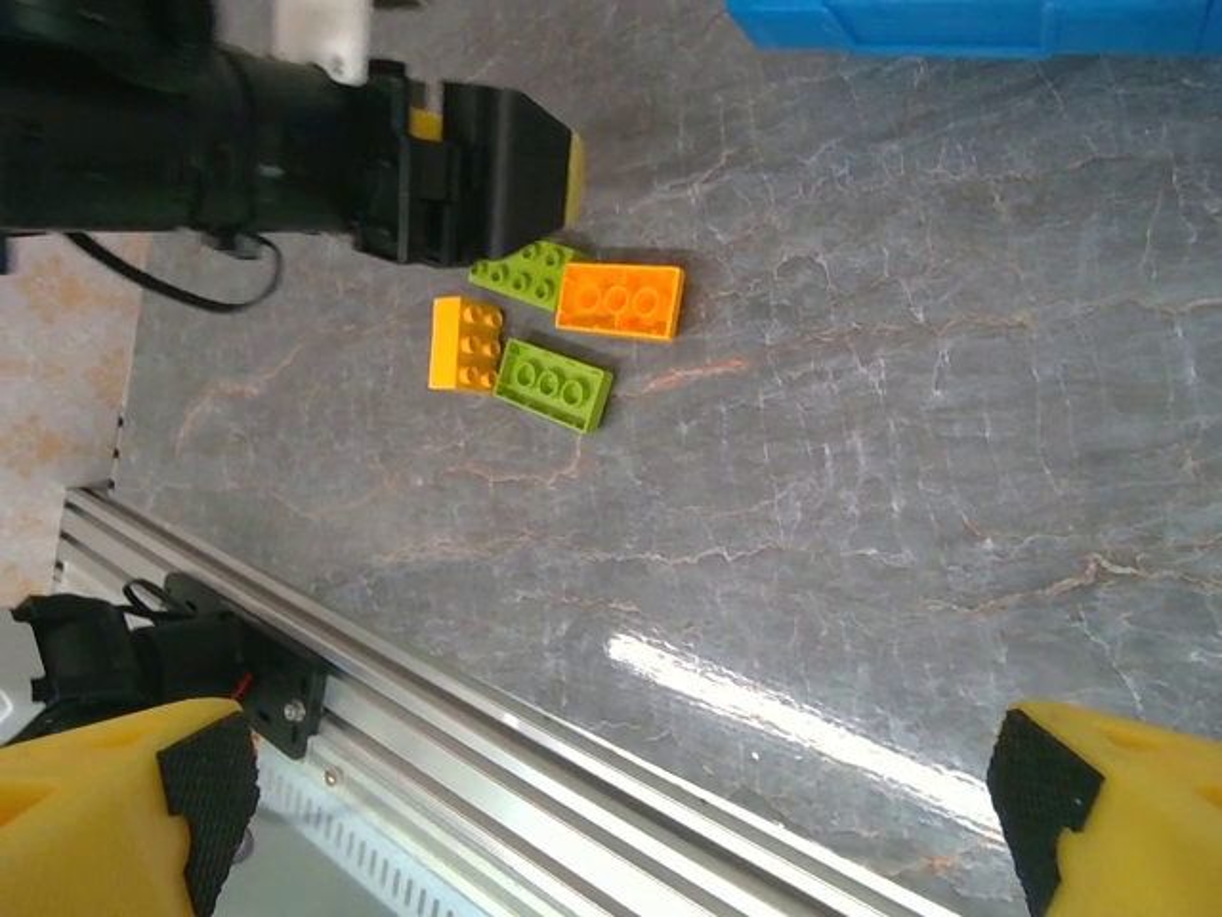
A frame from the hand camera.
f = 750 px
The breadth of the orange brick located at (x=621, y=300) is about 3 cm.
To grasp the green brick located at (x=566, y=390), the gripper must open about 3 cm.
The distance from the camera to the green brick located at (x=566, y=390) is 37 cm.
